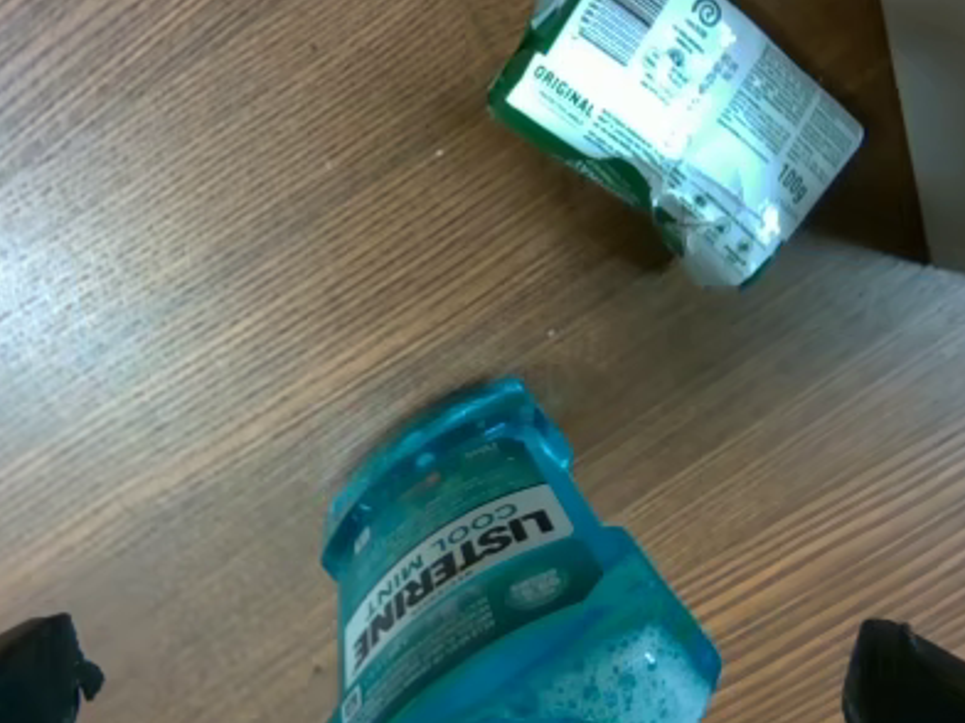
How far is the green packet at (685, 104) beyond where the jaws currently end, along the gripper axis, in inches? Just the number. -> 5.5
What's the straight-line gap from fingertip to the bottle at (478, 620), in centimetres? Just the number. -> 4.4
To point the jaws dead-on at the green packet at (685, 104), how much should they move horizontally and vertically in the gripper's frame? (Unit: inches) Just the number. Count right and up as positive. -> [2.2, 1.8]
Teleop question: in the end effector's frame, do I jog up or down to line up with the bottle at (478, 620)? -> down
